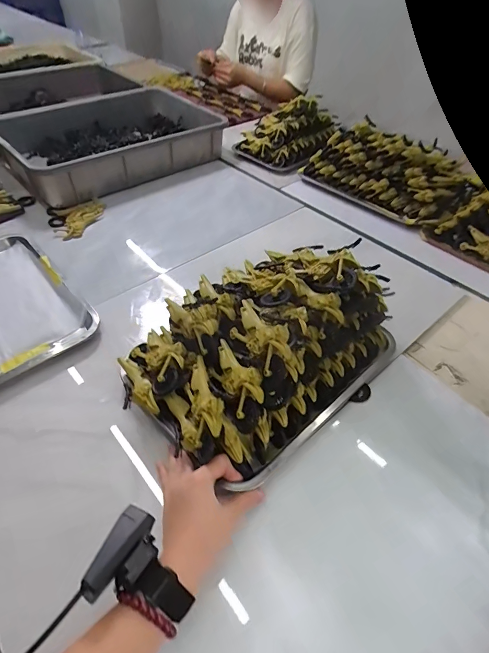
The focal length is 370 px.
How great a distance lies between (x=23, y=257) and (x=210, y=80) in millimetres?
1118

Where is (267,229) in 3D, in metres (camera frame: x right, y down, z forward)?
(0.049, -0.210, 0.808)

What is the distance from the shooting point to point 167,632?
0.949 ft

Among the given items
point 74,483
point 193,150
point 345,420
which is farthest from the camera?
point 193,150

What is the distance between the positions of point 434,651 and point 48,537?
0.40 m

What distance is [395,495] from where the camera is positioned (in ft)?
1.43

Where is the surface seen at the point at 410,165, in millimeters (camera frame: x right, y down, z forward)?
(358, -347, 798)

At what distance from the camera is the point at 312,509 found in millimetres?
437

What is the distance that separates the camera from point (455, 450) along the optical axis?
459 mm

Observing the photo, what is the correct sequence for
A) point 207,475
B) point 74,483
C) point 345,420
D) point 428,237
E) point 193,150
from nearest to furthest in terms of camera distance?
point 207,475 → point 74,483 → point 345,420 → point 428,237 → point 193,150

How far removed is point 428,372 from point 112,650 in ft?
1.63

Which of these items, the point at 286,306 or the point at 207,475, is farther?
the point at 286,306

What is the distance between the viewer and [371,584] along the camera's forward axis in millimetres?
394

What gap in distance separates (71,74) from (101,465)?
1.28m

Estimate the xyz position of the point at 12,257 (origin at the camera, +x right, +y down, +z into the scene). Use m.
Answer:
(-0.419, -0.125, 0.671)

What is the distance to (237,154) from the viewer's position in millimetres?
1042

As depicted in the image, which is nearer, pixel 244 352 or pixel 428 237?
pixel 244 352

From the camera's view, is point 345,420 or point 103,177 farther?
point 103,177

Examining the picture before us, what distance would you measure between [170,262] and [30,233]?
0.27 m

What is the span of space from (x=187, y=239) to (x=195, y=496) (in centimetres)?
53.9

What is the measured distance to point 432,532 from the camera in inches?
16.08

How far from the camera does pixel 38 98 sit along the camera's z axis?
1.07 metres

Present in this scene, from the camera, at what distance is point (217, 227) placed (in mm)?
815
